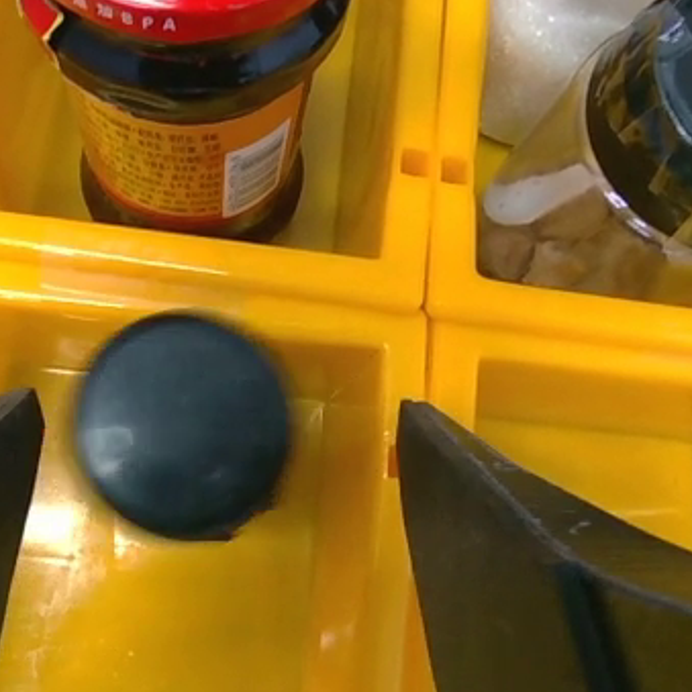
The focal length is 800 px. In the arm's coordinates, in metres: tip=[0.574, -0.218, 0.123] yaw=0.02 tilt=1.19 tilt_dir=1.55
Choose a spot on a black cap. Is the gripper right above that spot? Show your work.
Black cap: at (182, 407)
Where the gripper would land: (218, 414)
Error right in the picture ≈ -0.007 m
Error up in the picture ≈ -0.002 m
Picture right, in the arm's axes = (cos(yaw), sin(yaw)) = (cos(0.02), sin(0.02)) = (1.000, 0.020)
Picture up, in the arm's axes = (-sin(yaw), cos(yaw)) = (-0.020, 1.000)
Move = error right · picture right + error up · picture up = -0.007 · (1.000, 0.020) + (-0.002) · (-0.020, 1.000) = (-0.007, -0.002) m
Target = tip + move = (0.574, -0.218) + (-0.007, -0.002) = (0.567, -0.220) m
Length of the move = √((-0.007)² + (-0.002)²) = 0.007 m
Lined up (within 0.02 m)? 0.007 < 0.02, so yes
